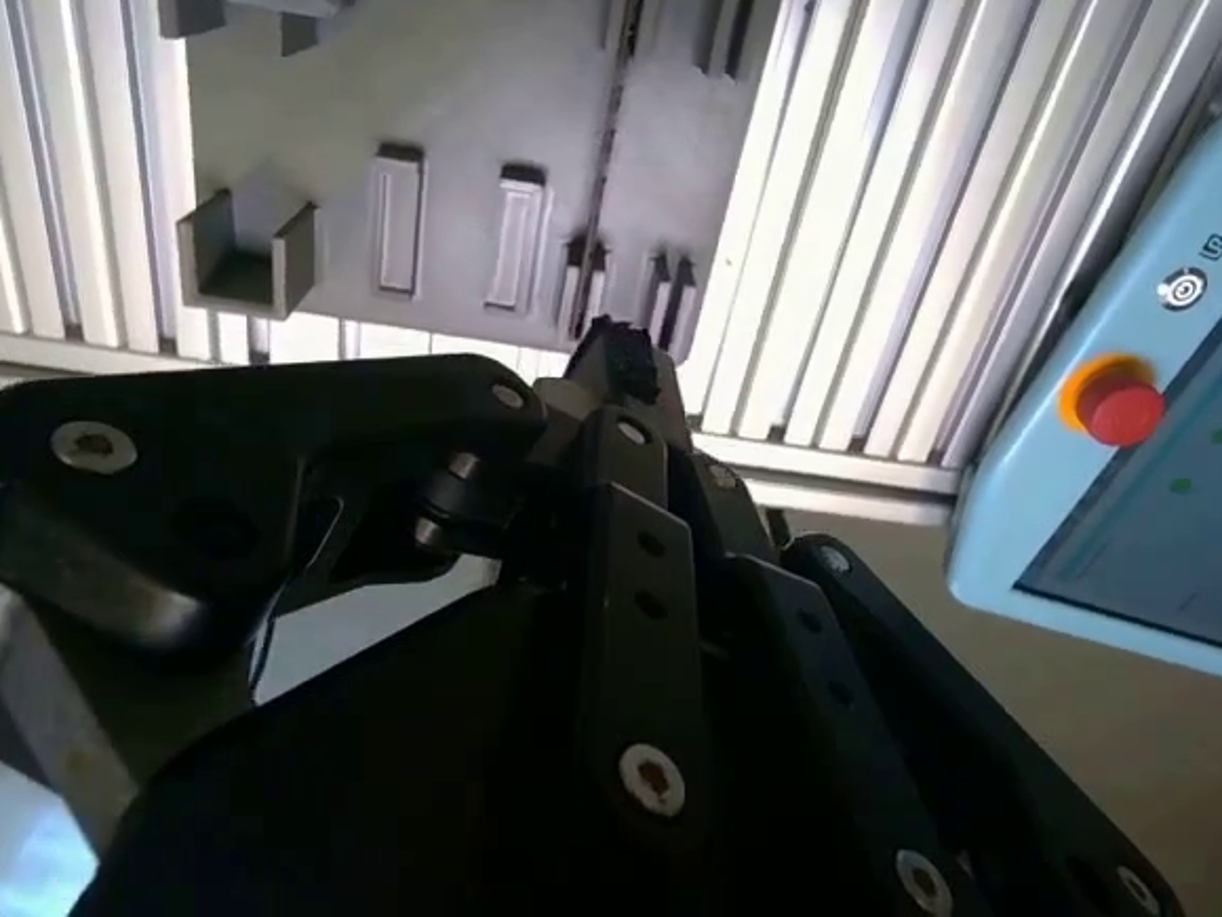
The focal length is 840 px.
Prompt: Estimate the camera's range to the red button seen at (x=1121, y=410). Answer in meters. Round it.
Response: 0.33m

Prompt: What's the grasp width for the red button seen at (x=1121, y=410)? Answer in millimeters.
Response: 30mm

